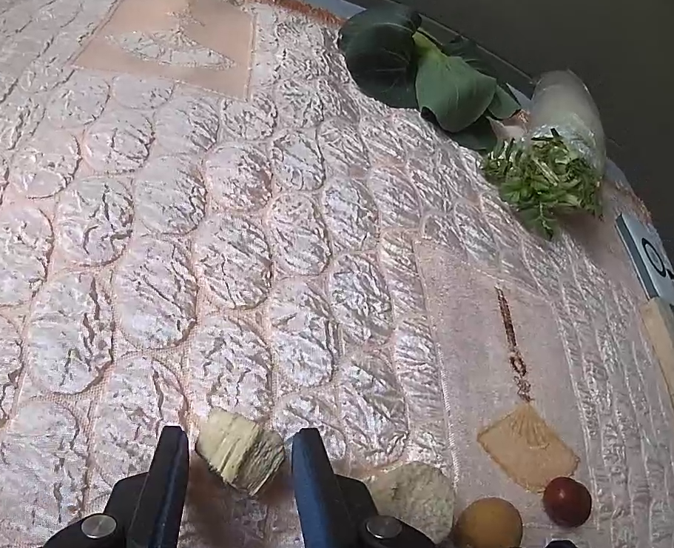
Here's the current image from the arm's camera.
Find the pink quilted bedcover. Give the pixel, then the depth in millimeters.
(x=66, y=206), 148 mm
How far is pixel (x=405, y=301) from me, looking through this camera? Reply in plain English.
It's about 199 mm away.
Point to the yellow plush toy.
I can't see the yellow plush toy here.
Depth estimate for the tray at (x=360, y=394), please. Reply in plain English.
I don't see any tray in this image.
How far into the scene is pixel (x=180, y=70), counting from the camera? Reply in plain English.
225 mm, roughly.
